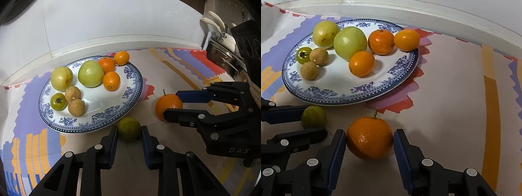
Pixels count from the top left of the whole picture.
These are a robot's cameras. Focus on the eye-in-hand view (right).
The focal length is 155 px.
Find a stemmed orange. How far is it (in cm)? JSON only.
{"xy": [370, 137], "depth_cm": 10.9}
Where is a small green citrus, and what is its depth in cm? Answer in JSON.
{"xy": [314, 116], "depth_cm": 14.6}
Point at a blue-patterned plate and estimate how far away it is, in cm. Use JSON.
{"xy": [405, 67], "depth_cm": 19.4}
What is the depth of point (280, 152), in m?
0.097
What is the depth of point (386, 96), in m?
0.182
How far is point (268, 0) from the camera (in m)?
0.407
